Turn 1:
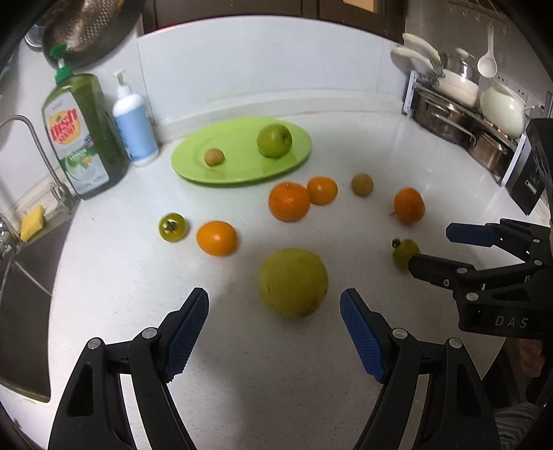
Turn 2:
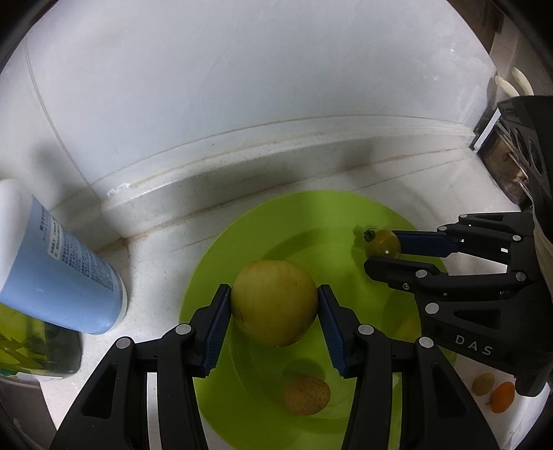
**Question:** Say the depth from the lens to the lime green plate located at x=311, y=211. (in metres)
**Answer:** The range from the camera to the lime green plate located at x=311, y=211 is 0.166 m.

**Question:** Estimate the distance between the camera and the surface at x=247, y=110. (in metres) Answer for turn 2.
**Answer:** The distance from the camera to the surface at x=247, y=110 is 0.135 m.

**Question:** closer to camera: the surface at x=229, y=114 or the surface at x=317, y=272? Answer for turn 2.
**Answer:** Of the surface at x=229, y=114 and the surface at x=317, y=272, the lower depth value goes to the surface at x=229, y=114.

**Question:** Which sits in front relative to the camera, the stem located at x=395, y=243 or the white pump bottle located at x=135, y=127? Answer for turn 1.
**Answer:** Of the stem located at x=395, y=243 and the white pump bottle located at x=135, y=127, nearest the camera position is the stem.

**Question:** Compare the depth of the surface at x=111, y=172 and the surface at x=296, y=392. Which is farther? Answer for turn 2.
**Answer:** Between the surface at x=296, y=392 and the surface at x=111, y=172, the one that lies farther from the camera is the surface at x=111, y=172.

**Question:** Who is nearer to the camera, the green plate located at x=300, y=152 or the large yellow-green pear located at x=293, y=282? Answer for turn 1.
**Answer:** The green plate located at x=300, y=152 and the large yellow-green pear located at x=293, y=282 differ in depth, and the closer of them is the large yellow-green pear.

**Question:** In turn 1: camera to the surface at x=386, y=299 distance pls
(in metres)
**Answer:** Along the camera's viewing axis, the surface at x=386, y=299 is 0.159 m out.

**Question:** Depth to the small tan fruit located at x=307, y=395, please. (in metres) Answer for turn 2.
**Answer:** Looking through the camera, the small tan fruit located at x=307, y=395 is about 0.093 m away.

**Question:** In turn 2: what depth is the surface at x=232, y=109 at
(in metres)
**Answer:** The picture puts the surface at x=232, y=109 at a depth of 0.128 m.

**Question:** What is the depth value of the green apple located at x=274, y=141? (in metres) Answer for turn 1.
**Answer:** The camera sees the green apple located at x=274, y=141 at a depth of 0.265 m.

